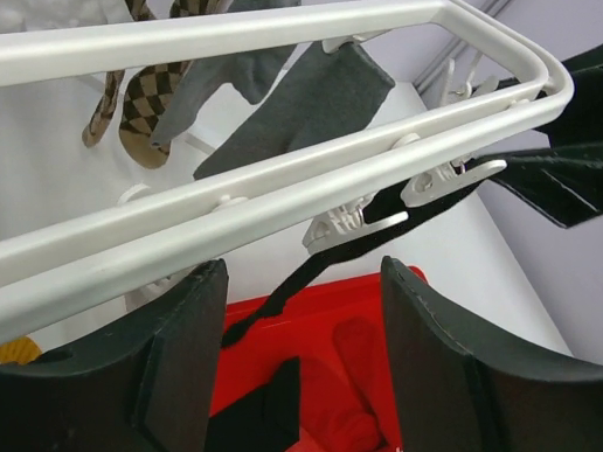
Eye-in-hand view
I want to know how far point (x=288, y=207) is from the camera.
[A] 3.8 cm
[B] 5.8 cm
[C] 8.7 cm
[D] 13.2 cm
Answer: D
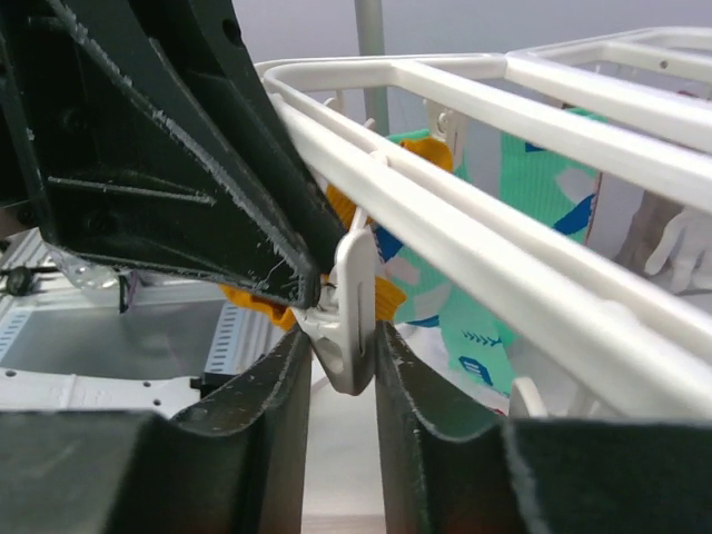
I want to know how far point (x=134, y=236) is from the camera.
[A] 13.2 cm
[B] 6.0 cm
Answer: A
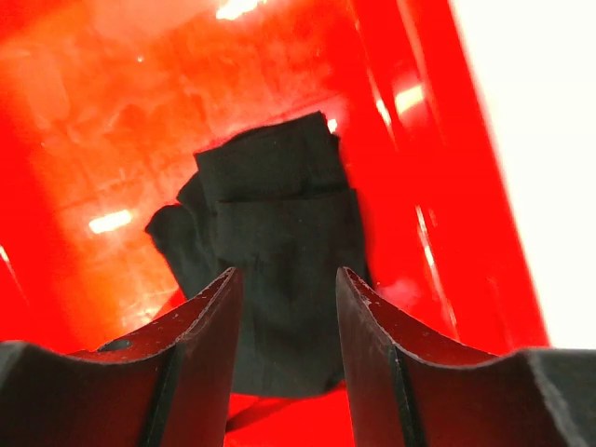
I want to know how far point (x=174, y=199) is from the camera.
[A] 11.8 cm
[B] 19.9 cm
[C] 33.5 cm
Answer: B
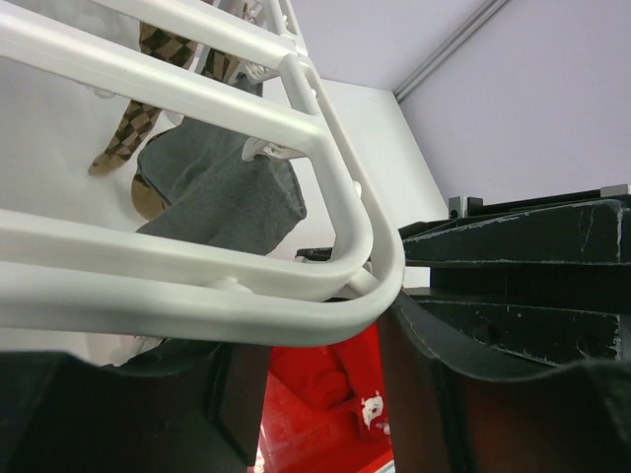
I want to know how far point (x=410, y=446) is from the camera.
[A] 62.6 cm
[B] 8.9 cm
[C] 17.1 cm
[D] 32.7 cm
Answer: B
